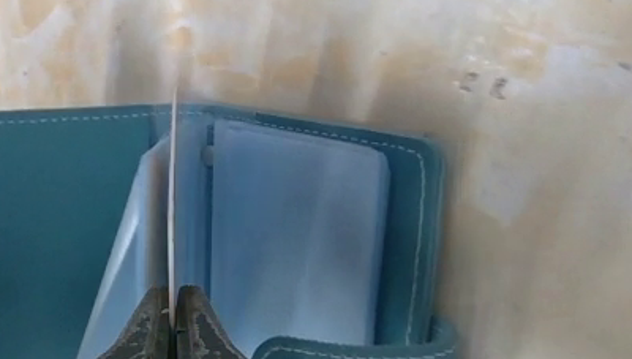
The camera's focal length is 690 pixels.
Operator: How far away from the viewer does the surface at column 125, row 7 sit? (in cm)
Robot: 23.3 cm.
Operator: Depth to the surface at column 234, row 219, please. (in cm)
Robot: Approximately 17.1 cm.
Operator: What's the camera depth reading for the surface at column 520, row 252? (in cm)
Robot: 15.0 cm, roughly.
Operator: the surface at column 267, row 10 vs the surface at column 414, row 144, which is further away
Robot: The surface at column 267, row 10 is farther.
Operator: Compute the depth of the surface at column 261, row 133 in camera coordinates. (in cm)
Robot: Looks like 16.8 cm.
Operator: Please tell me the depth of the surface at column 315, row 147 as seen from the camera. (in cm)
Robot: Its depth is about 16.6 cm.
